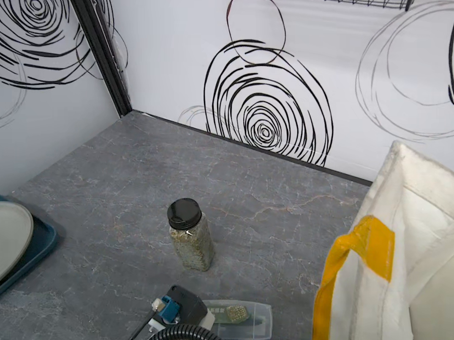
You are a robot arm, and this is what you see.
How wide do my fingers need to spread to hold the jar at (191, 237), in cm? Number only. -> 5.1
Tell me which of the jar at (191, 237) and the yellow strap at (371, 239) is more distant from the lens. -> jar
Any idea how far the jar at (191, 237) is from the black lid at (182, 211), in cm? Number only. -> 3.4
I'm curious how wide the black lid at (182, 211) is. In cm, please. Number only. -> 4.3
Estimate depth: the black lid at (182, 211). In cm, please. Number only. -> 36.3
